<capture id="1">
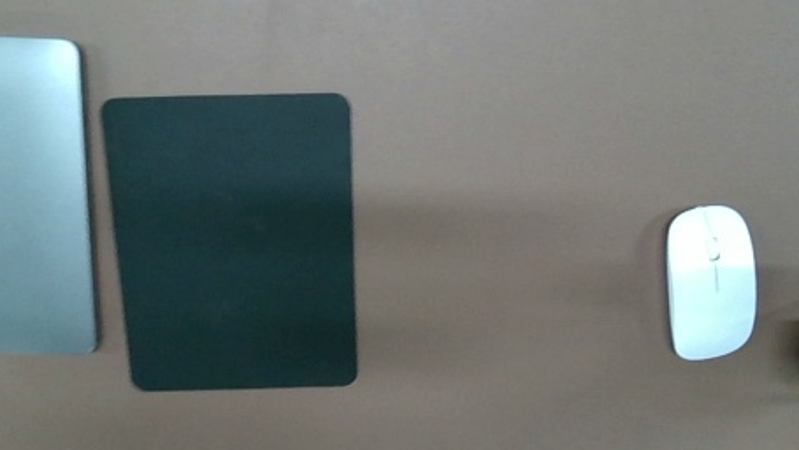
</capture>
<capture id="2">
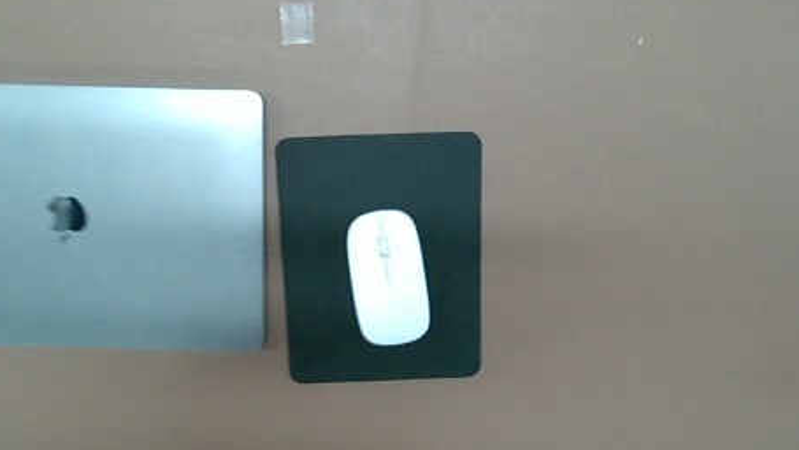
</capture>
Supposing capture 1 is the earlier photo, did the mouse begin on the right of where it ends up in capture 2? Yes
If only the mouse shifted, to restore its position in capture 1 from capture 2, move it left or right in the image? Right
